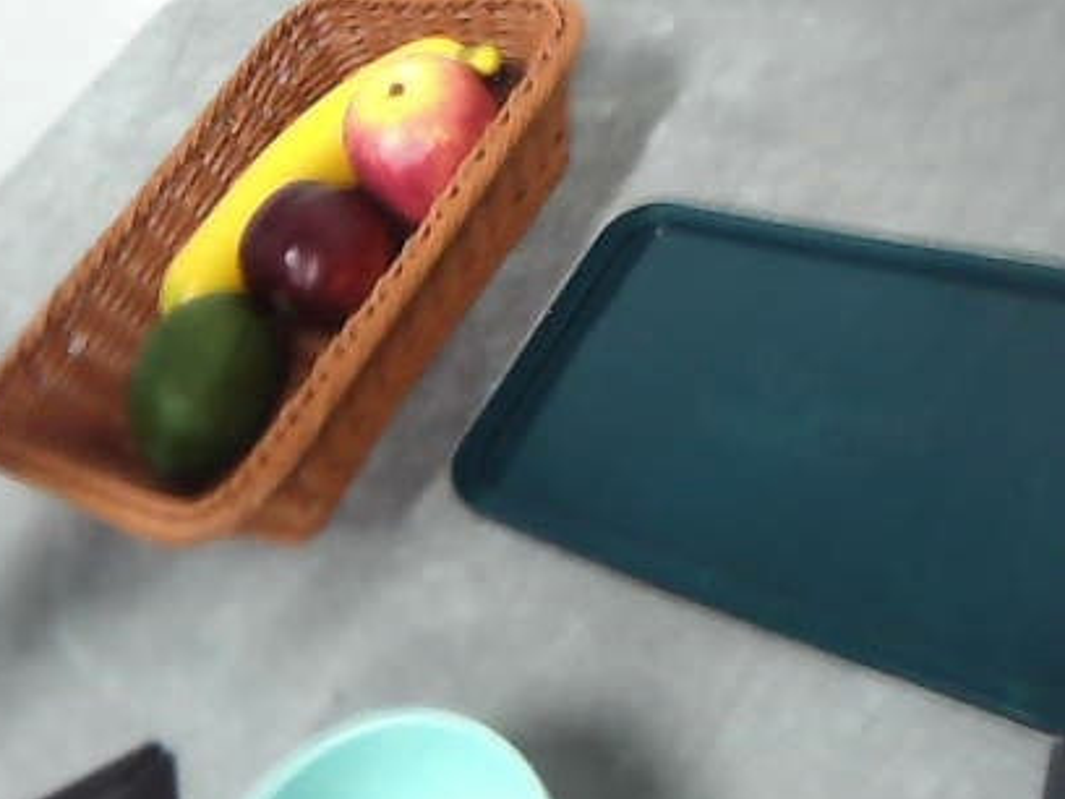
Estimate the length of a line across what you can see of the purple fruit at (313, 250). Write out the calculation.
Physical size: about 6.3 cm
Endpoints: (273, 307), (359, 189)
Size in the image = sqrt((359 - 273)^2 + (307 - 189)^2) = 146 px
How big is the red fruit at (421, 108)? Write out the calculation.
Physical size: about 6.8 cm
Endpoints: (365, 188), (457, 58)
Size in the image = sqrt((457 - 365)^2 + (188 - 58)^2) = 159 px
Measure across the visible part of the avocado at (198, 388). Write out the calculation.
Physical size: about 7.7 cm
Endpoints: (139, 448), (268, 319)
Size in the image = sqrt((268 - 139)^2 + (448 - 319)^2) = 182 px
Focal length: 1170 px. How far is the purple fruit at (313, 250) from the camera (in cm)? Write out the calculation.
Distance from the camera = focal length * physical size / size in the image = 1170 * 6.3 / 146 = 50.5 cm
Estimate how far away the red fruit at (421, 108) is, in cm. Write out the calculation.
Distance from the camera = focal length * physical size / size in the image = 1170 * 6.8 / 159 = 50.0 cm
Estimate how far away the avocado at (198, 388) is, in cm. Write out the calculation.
Distance from the camera = focal length * physical size / size in the image = 1170 * 7.7 / 182 = 49.5 cm
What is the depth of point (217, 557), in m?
0.50
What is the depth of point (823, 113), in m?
0.51
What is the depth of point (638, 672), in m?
0.40
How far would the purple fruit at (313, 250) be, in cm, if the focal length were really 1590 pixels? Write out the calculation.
Distance from the camera = focal length * physical size / size in the image = 1590 * 6.3 / 146 = 68.6 cm
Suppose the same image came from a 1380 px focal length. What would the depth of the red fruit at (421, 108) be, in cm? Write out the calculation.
Distance from the camera = focal length * physical size / size in the image = 1380 * 6.8 / 159 = 59.0 cm
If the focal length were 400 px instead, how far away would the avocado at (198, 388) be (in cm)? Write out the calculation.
Distance from the camera = focal length * physical size / size in the image = 400 * 7.7 / 182 = 16.9 cm
